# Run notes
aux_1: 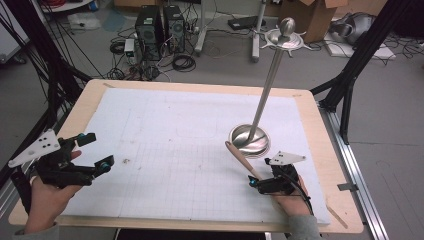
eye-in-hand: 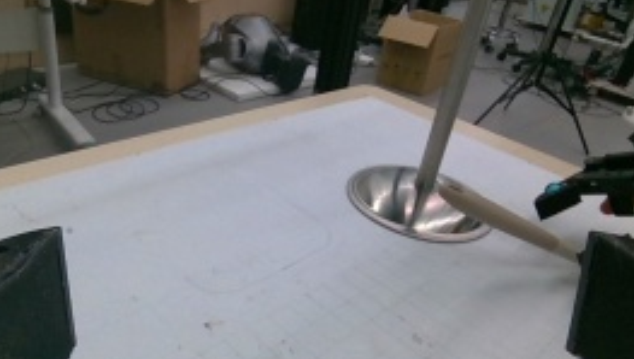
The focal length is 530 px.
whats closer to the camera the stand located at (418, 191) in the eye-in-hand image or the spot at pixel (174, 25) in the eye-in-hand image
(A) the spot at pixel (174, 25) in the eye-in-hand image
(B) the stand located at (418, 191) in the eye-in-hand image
B
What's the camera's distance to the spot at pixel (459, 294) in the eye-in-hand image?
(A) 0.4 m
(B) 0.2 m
A
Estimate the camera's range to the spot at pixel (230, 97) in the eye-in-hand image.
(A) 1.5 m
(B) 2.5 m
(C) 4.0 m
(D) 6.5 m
B
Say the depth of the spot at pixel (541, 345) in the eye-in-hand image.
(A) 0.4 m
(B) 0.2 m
A
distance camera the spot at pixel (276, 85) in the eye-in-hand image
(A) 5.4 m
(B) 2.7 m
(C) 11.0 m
B
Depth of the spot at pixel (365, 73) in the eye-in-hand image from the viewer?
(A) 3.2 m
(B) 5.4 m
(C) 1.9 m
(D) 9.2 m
A
